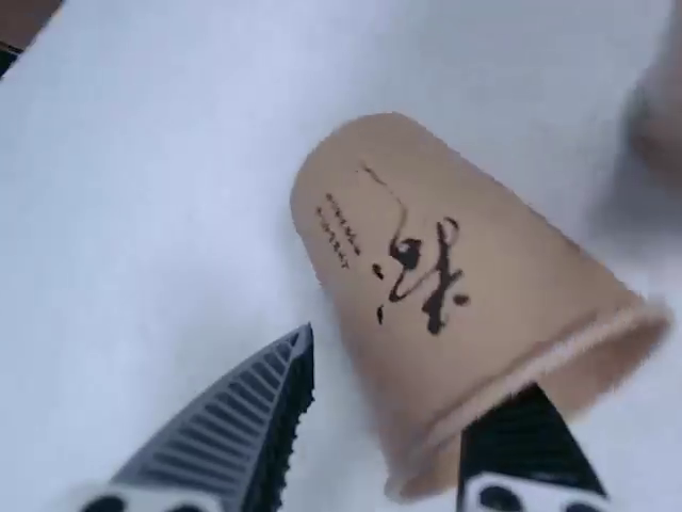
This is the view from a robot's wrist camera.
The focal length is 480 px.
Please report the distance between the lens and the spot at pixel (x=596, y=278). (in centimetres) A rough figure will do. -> about 9 centimetres
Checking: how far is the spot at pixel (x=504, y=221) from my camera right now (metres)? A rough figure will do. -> about 0.11 metres
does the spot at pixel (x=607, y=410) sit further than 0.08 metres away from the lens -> yes
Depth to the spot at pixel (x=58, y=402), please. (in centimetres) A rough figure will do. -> about 25 centimetres
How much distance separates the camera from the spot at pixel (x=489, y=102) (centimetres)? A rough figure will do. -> about 17 centimetres
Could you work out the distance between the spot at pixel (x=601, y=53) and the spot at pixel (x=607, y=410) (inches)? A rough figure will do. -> about 5 inches
